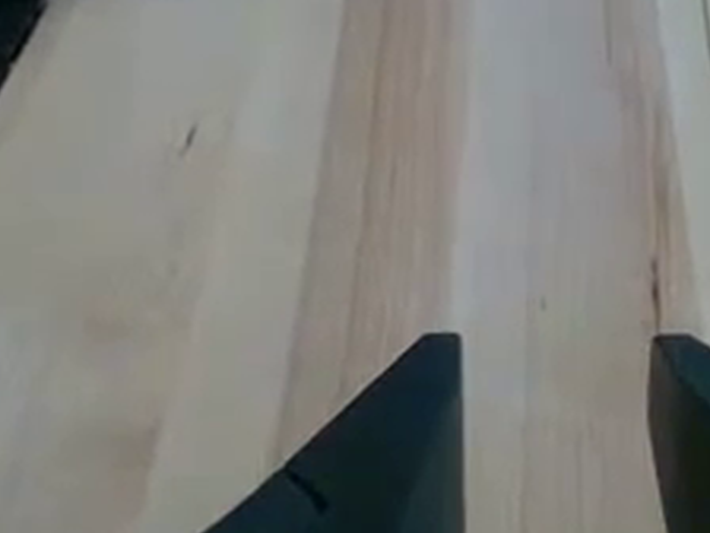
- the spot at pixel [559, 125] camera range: 0.21 m
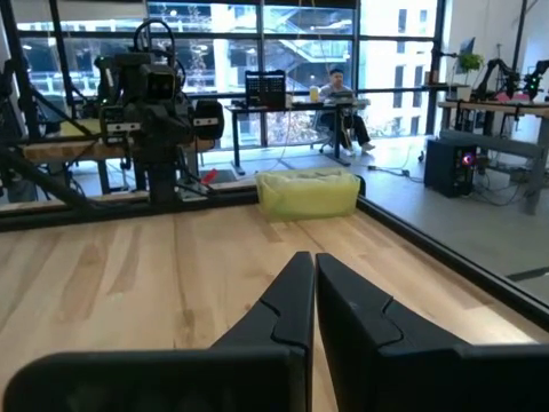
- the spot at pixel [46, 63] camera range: 3.55 m
